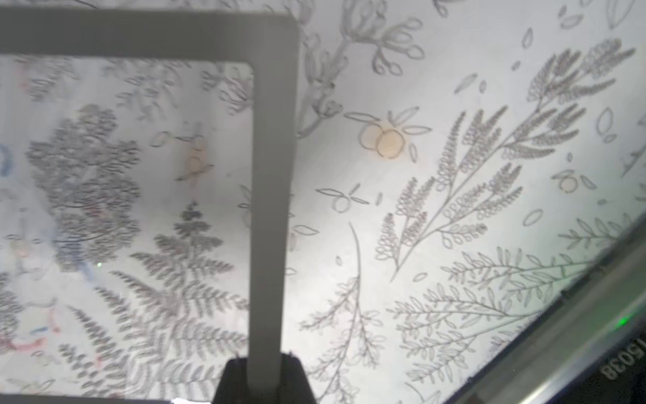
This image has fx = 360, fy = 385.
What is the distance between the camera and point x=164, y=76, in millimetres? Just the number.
132

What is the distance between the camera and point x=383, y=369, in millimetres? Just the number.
174

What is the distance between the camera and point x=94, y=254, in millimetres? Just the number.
151

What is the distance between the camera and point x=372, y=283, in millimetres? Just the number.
162

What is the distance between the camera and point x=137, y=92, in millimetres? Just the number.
133

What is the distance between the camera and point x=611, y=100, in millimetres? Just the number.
147

